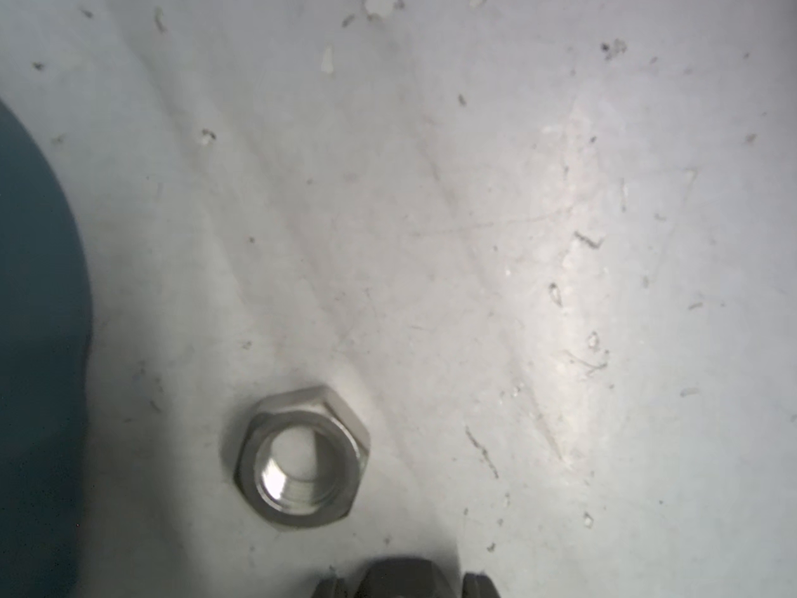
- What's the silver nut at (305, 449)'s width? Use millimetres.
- ~23 mm.
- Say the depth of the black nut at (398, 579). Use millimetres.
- ~89 mm.
